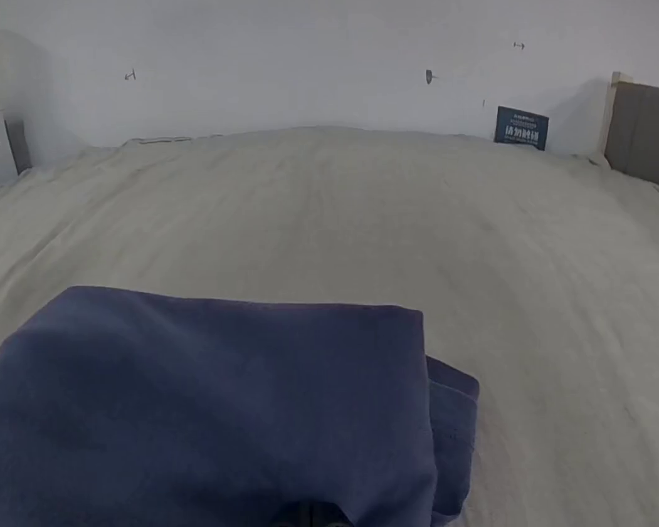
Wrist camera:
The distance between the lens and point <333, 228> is 31 centimetres.
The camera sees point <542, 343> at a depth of 19 centimetres.
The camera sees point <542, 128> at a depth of 99 centimetres.
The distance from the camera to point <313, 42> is 98 centimetres.
